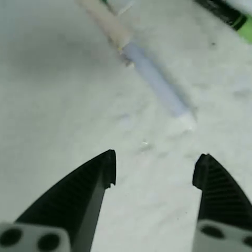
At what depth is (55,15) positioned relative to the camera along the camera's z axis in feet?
0.545

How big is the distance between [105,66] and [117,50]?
0.049ft

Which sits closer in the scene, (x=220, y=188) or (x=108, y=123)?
(x=220, y=188)

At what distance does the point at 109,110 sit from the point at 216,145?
0.314ft

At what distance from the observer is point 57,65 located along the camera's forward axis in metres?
0.175

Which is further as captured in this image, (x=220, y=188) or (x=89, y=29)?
(x=89, y=29)

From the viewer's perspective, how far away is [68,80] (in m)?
0.178

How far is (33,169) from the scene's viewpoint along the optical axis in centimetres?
19.7

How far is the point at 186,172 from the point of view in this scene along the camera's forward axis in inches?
8.11

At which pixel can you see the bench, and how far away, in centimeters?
[20, 105], 18.1 centimeters

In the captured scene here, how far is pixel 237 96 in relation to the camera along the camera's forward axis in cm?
19.0

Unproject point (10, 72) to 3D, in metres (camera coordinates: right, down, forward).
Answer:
(-0.084, -0.039, 0.174)

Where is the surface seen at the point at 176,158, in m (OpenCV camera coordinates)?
(0.043, 0.028, 0.201)

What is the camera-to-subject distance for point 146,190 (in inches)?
8.22

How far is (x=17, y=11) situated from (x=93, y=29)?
2.05 inches

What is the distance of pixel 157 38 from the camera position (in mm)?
174

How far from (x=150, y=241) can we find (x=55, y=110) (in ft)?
0.494
